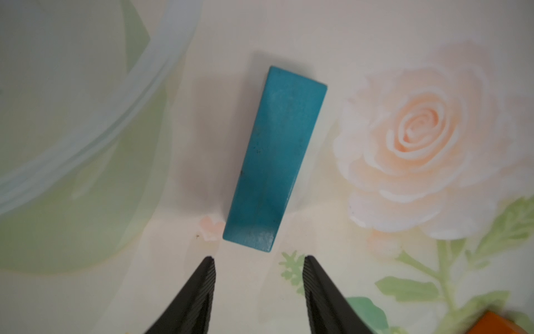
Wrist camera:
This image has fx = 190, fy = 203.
Prompt: So if I just push forward from here, do I pass within 3 centimeters of the blue block located at (293, 95)?
Options: No | Yes
Response: No

Prompt: Ignoring left-right and up-down, how far ahead of the fingers along the approach axis is the blue block located at (293, 95)?
Options: 6.7 centimeters | 13.2 centimeters | 3.4 centimeters
Response: 3.4 centimeters

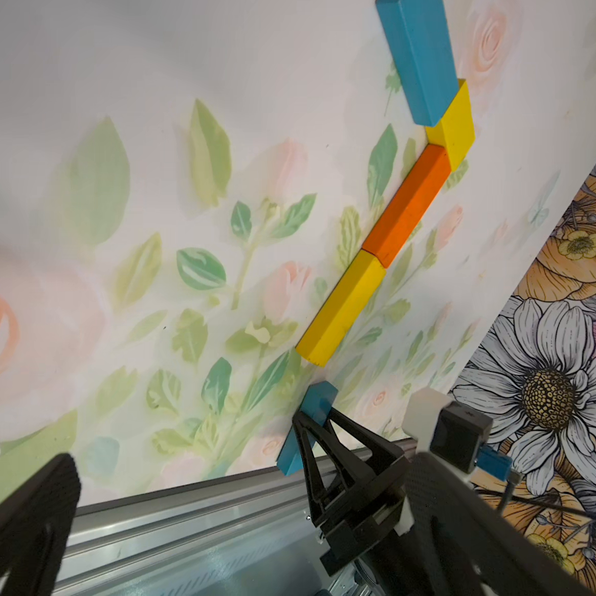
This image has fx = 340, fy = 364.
Prompt: So if I just push forward from here, do I pass within 4 centimeters of the yellow block located at (361, 279)?
Options: Yes | No
Response: No

Prompt: Ignoring left-right and up-down, how far ahead of the fingers along the approach axis is the orange bar located at (429, 172)?
Options: 39.3 centimeters | 19.3 centimeters
Response: 19.3 centimeters

